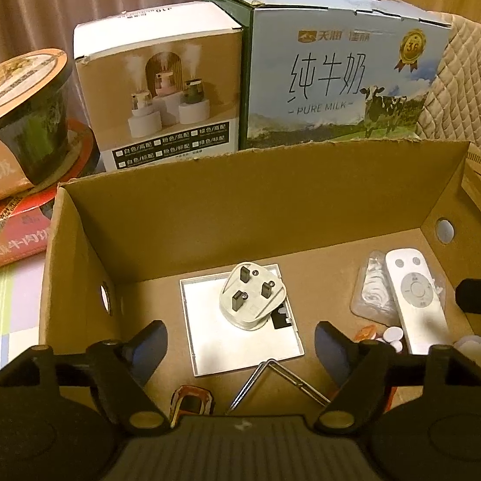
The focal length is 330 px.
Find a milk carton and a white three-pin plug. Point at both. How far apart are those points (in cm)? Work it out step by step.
Milk carton: pixel (337, 72), depth ≈ 27.0 cm
White three-pin plug: pixel (252, 296), depth ≈ 25.4 cm
Difference across the image ≈ 22.3 cm
Depth difference = 27.0 − 25.4 = 1.6 cm
Distance = √(difference across the image² + depth difference²) = √(22.3² + 1.6²) = 22.4 cm
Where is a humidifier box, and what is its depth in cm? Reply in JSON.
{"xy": [158, 89], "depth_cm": 22.6}
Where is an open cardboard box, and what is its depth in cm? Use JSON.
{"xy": [250, 198], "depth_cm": 22.7}
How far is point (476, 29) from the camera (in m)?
0.376
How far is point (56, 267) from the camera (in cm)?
14.7
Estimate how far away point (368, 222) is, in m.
0.292
